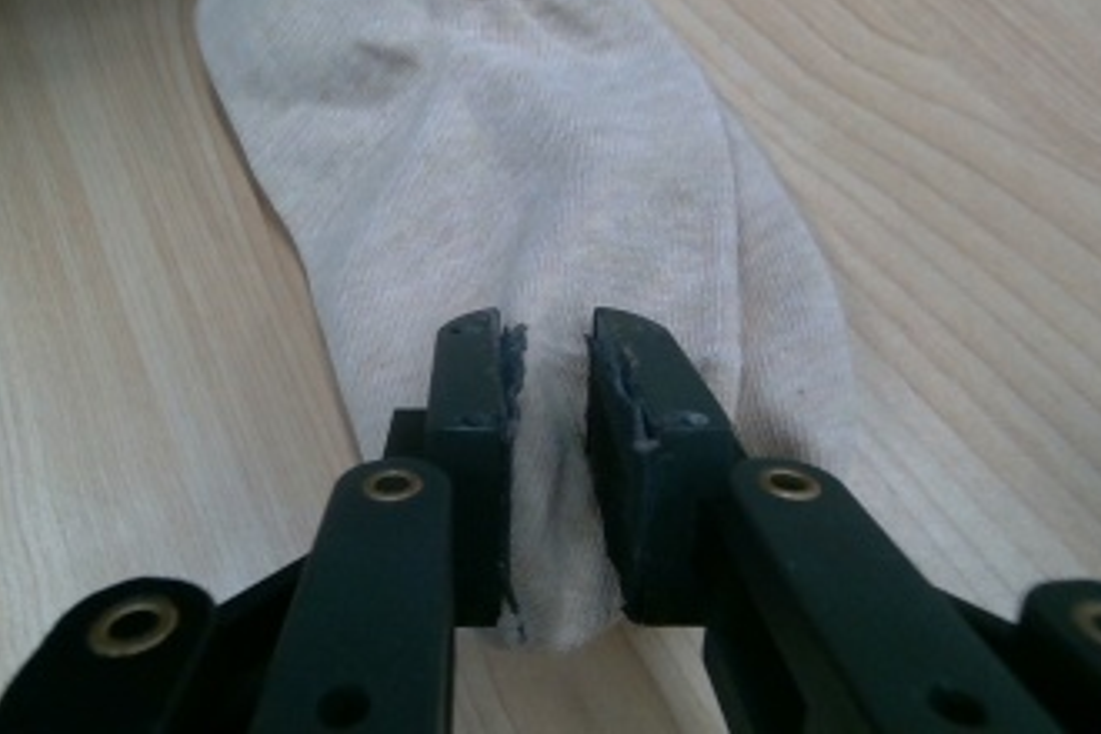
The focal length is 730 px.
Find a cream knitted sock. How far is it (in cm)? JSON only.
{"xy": [508, 161], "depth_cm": 13.2}
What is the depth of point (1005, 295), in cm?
12.6
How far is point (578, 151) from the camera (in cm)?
12.3
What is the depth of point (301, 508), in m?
0.132
